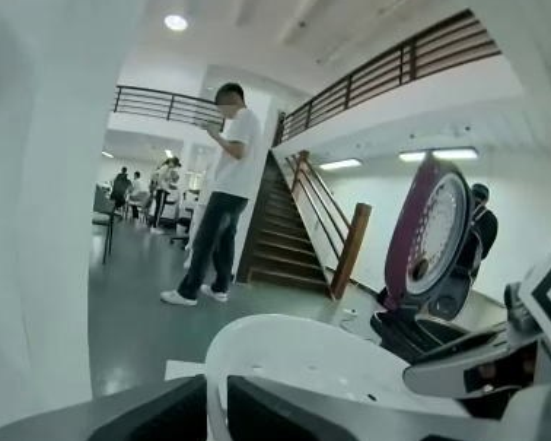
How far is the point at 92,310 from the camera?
3.366 feet

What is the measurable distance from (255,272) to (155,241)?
1719 millimetres

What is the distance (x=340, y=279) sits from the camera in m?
2.871

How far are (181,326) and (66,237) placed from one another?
1244 mm

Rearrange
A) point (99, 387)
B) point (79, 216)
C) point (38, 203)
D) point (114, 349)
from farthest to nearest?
point (114, 349) > point (99, 387) > point (79, 216) > point (38, 203)

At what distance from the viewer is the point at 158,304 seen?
1426 mm

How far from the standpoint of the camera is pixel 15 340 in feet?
0.471

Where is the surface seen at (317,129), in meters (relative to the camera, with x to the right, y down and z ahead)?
(0.825, -1.737, 4.333)

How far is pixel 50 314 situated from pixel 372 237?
14.414ft

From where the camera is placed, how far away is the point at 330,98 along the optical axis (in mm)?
4427

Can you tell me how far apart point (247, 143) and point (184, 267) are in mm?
1571

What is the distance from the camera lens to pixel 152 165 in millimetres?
4874

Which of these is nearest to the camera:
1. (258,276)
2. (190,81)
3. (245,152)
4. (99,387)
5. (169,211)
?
(99,387)

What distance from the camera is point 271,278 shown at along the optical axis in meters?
2.719

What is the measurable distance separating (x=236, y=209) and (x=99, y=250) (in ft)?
6.010

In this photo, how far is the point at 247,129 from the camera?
161.0 cm

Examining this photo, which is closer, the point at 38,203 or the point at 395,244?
the point at 38,203

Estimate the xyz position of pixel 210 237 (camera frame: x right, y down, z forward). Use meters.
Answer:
(-0.472, 0.115, 1.575)

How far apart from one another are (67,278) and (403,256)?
0.610m

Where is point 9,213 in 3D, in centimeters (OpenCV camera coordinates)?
(-31.5, -3.2, 14.8)

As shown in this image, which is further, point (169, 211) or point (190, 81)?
point (190, 81)

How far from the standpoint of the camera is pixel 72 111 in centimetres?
24.9

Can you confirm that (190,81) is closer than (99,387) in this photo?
No
